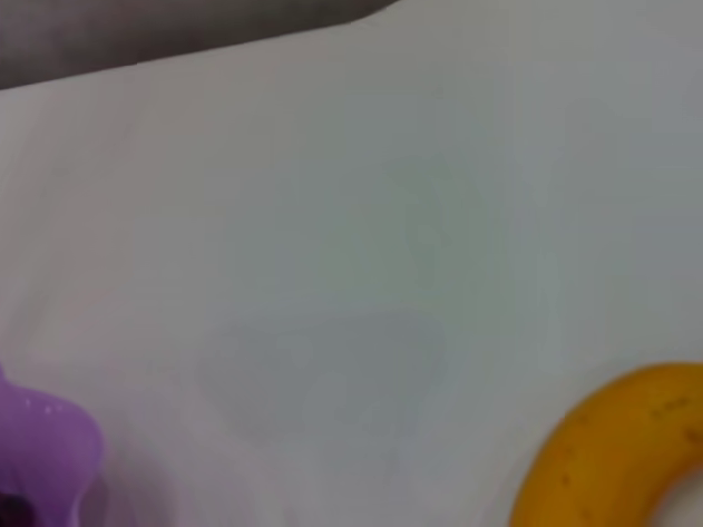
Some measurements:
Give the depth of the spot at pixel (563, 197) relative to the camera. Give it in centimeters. 30.9cm
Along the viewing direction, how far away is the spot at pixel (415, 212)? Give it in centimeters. 33.0cm
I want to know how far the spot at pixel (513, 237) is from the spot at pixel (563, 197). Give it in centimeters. 3.0cm
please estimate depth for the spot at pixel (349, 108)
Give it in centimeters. 38.6cm
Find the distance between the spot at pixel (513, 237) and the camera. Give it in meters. 0.306m
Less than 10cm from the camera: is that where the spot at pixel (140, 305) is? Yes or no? no
